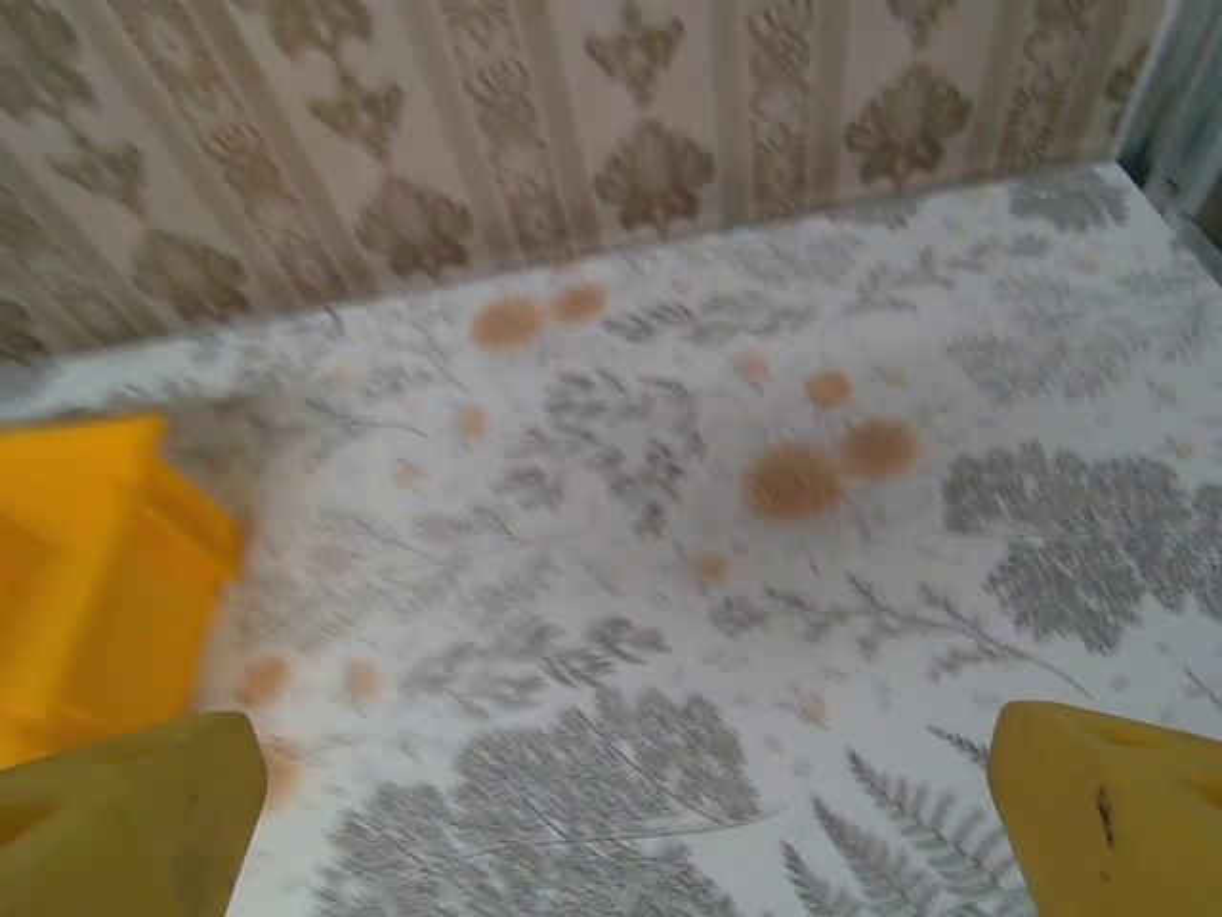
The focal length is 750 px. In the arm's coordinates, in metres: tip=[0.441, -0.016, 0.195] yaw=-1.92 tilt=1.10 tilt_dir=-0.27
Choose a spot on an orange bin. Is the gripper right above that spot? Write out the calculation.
Orange bin: pixel (117, 553)
Where the gripper would land: (721, 909)
Error right in the picture ≈ -0.201 m
Error up in the picture ≈ 0.110 m
Picture right, in the arm's axes = (cos(yaw), sin(yaw)) = (cos(-1.92), sin(-1.92)) = (-0.342, -0.940)
Picture up, in the arm's axes = (-sin(yaw), cos(yaw)) = (0.940, -0.342)
Move = error right · picture right + error up · picture up = -0.201 · (-0.342, -0.940) + 0.110 · (0.940, -0.342) = (0.172, 0.151) m
New position = tip + move = (0.441, -0.016) + (0.172, 0.151) = (0.613, 0.135) m
Distance to move = √(0.172² + 0.151²) = 0.229 m
Lined up (within 0.02 m)? 0.229 ≥ 0.02, so no
